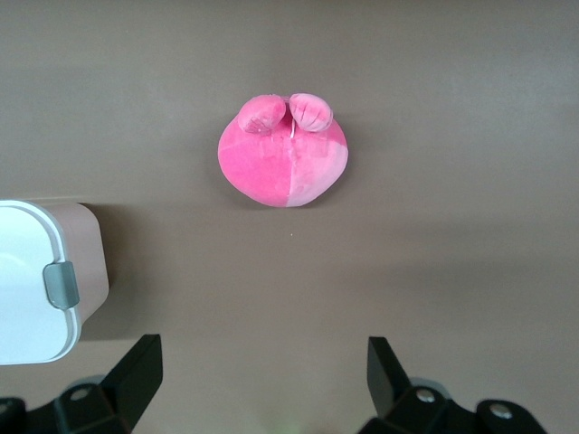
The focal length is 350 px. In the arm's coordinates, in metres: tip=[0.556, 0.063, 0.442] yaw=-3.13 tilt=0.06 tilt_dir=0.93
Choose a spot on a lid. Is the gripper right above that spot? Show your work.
Lid: at (39, 293)
Going straight down, the gripper lands at: (292, 211)
Error right in the picture ≈ -0.334 m
Error up in the picture ≈ -0.084 m
Picture right, in the arm's axes = (cos(yaw), sin(yaw)) = (cos(-3.13), sin(-3.13)) = (-1.000, -0.012)
Picture up, in the arm's axes = (-sin(yaw), cos(yaw)) = (0.012, -1.000)
Move = error right × picture right + error up × picture up = -0.334 × (-1.000, -0.012) + (-0.084) × (0.012, -1.000) = (0.333, 0.088) m
New position = tip + move = (0.556, 0.063) + (0.333, 0.088) = (0.889, 0.151) m
Distance to move = √(0.333² + 0.088²) = 0.344 m
Lined up (within 0.02 m)? 0.344 ≥ 0.02, so no
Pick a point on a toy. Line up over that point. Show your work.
Toy: at (282, 154)
Going straight down, the gripper lands at: (292, 211)
Error right in the picture ≈ -0.008 m
Error up in the picture ≈ 0.094 m
Picture right, in the arm's axes = (cos(yaw), sin(yaw)) = (cos(-3.13), sin(-3.13)) = (-1.000, -0.012)
Picture up, in the arm's axes = (-sin(yaw), cos(yaw)) = (0.012, -1.000)
Move = error right × picture right + error up × picture up = -0.008 × (-1.000, -0.012) + 0.094 × (0.012, -1.000) = (0.009, -0.094) m
New position = tip + move = (0.556, 0.063) + (0.009, -0.094) = (0.565, -0.031) m
Distance to move = √(0.009² + (-0.094)²) = 0.094 m
Lined up before the move (within 0.02 m)? 0.094 ≥ 0.02, so no
